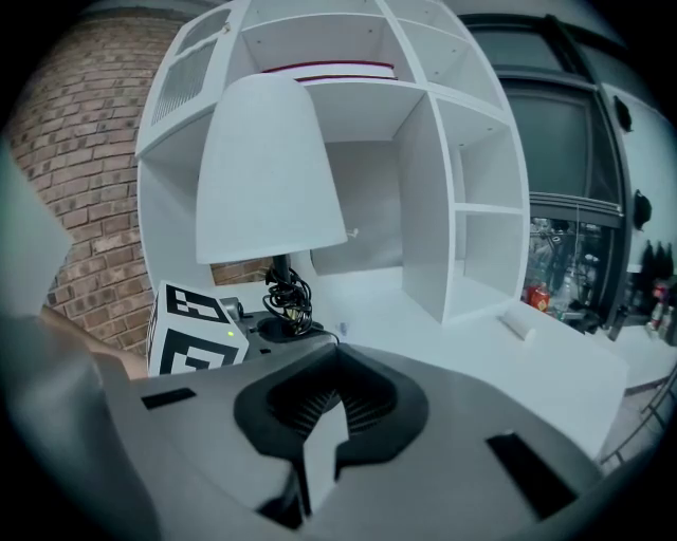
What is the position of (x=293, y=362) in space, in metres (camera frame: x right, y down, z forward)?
(-0.025, 0.050, 0.076)

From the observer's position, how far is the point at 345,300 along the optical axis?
488mm

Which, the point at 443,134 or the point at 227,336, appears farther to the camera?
the point at 443,134

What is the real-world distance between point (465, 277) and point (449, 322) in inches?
12.47

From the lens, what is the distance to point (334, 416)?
6.44 inches

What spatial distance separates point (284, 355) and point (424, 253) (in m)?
0.381

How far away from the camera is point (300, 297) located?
18.9cm

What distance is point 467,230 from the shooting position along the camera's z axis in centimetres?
48.7

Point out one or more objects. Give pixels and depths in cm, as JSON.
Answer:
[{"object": "shade", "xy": [269, 170], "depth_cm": 9.7}]

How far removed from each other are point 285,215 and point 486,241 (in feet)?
1.949

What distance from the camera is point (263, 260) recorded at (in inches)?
30.65

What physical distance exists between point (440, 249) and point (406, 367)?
0.303 m

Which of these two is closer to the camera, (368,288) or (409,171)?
(409,171)

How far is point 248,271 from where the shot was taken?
2.337 feet

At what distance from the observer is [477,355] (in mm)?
209

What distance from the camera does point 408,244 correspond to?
44.5cm

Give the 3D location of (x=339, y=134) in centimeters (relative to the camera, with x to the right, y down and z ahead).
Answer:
(-0.3, -38.5, 38.0)

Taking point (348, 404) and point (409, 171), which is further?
point (409, 171)
